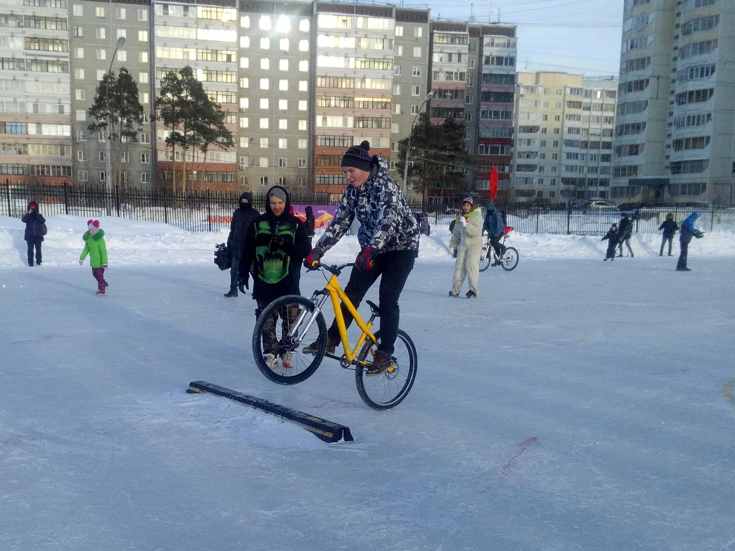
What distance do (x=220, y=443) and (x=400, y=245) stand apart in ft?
6.31

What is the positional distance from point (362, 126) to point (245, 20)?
1630 cm

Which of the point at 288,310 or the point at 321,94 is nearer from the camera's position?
the point at 288,310

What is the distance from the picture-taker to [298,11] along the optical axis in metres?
68.3

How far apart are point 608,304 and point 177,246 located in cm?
1357

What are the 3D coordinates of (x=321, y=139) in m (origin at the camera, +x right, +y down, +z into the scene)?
(-4.93, -14.64, 69.06)

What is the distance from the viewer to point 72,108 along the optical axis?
65.4 metres

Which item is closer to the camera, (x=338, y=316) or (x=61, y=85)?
(x=338, y=316)

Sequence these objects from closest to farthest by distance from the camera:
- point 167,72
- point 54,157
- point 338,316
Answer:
point 338,316 → point 167,72 → point 54,157

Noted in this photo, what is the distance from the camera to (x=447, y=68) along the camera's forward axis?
74440mm

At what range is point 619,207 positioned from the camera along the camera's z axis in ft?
185

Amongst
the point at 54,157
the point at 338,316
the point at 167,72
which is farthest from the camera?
the point at 54,157

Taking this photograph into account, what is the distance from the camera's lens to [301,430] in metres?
4.06

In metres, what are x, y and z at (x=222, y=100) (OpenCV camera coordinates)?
(-14.99, -18.15, 66.56)

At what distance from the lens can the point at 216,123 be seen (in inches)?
2109

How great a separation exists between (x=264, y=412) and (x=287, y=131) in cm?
6861

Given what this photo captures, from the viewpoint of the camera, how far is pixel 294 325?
189 inches

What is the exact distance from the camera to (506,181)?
79.3m

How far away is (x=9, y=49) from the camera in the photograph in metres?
60.5

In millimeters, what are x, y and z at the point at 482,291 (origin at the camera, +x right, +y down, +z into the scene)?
(2227, 313, 12454)

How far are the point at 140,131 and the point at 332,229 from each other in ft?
217

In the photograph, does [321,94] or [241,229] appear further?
[321,94]

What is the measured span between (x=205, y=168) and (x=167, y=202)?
4019 cm
